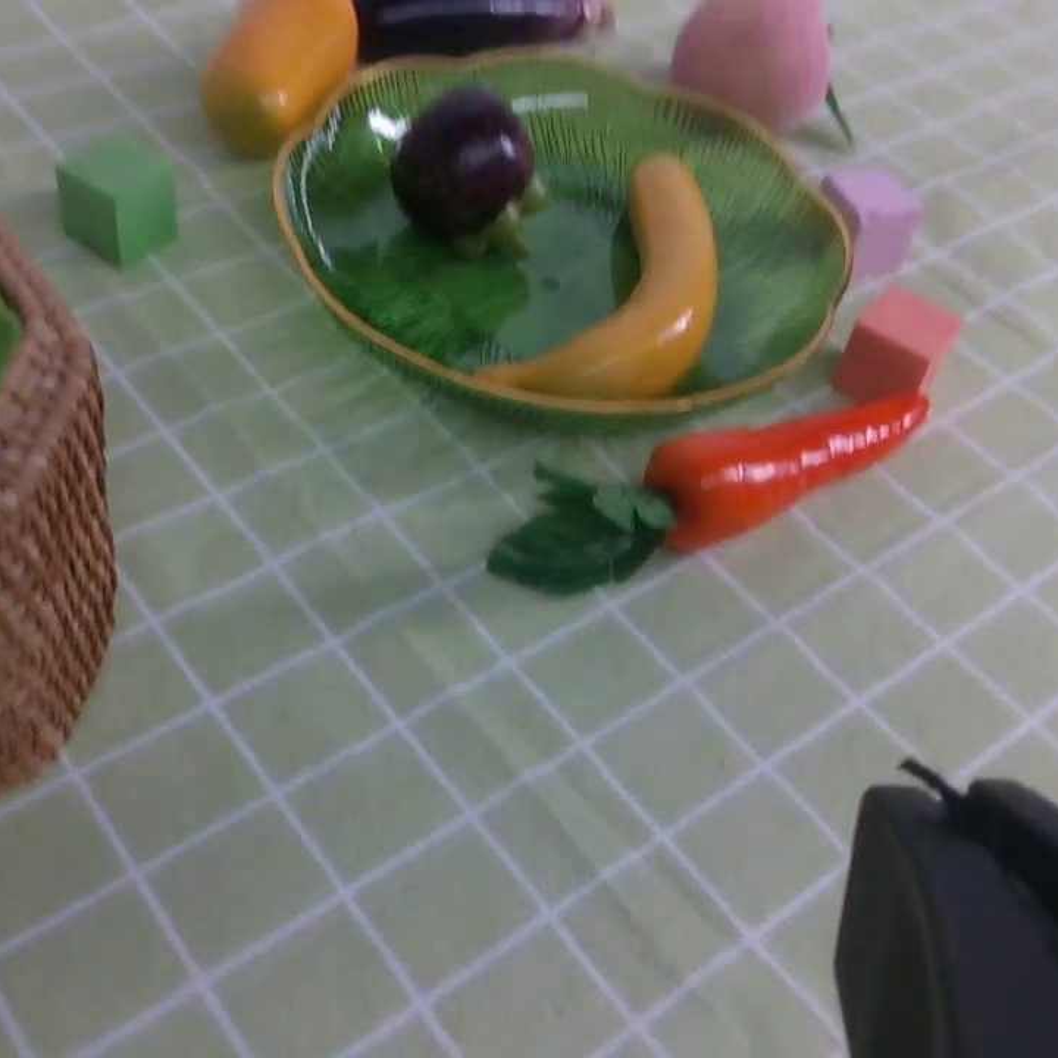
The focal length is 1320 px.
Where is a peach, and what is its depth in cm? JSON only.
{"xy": [750, 60], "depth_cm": 65.6}
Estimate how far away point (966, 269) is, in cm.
67.3
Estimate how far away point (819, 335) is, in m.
0.55
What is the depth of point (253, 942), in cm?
38.7
